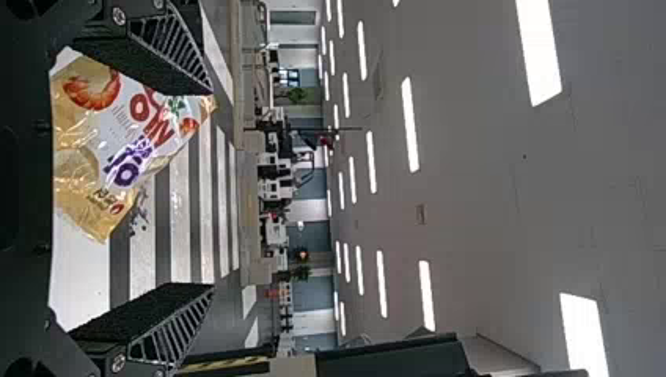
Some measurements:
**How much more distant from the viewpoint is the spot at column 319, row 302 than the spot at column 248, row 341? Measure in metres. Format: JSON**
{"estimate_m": 5.41}

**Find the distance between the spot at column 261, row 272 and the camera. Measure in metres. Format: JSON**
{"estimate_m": 6.61}

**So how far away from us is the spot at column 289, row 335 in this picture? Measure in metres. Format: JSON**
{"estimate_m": 12.37}

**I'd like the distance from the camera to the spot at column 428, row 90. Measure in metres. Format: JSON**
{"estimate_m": 3.98}

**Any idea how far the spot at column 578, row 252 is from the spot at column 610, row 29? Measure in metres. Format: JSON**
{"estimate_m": 1.18}

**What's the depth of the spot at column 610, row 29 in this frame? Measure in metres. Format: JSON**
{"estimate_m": 1.66}

